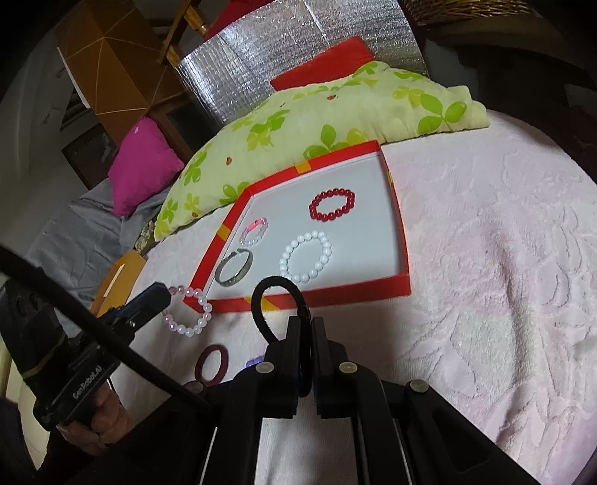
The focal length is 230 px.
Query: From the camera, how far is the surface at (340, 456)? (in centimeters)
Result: 11.6
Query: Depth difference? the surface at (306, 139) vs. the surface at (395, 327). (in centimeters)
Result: 21.7
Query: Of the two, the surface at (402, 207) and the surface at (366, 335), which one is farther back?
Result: surface at (402, 207)
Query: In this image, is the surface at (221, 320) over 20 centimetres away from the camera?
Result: Yes.
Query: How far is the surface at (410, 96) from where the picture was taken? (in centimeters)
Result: 29.3
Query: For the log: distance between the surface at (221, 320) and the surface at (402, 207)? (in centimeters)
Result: 25.4
